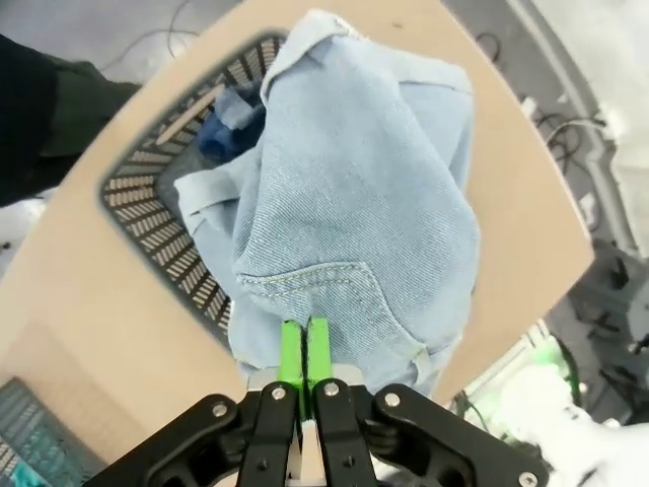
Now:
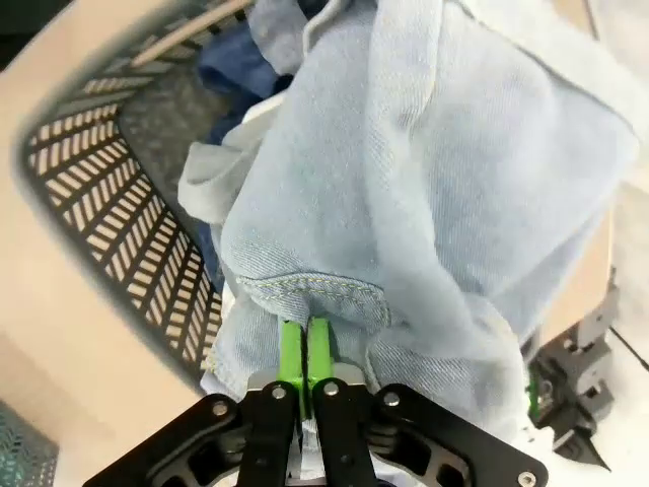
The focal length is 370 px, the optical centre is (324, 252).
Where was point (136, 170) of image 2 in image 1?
[171, 218]
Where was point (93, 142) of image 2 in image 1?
[141, 198]
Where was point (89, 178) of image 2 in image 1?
[140, 214]
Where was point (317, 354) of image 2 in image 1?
moved
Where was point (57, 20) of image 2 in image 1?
[105, 130]
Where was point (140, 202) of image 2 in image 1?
[175, 234]
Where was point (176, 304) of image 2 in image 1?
[201, 290]
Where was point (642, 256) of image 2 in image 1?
out of view
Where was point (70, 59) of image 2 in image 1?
[118, 154]
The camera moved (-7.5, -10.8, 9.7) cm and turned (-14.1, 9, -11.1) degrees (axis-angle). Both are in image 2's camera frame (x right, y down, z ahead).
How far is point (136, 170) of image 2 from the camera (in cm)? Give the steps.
Same point in image 1: (171, 218)
Lens distortion: too large to triangulate
Depth ≈ 24.1 cm
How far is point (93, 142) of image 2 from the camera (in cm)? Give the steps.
Same point in image 1: (141, 198)
Lens distortion: too large to triangulate
Depth ≈ 19.5 cm
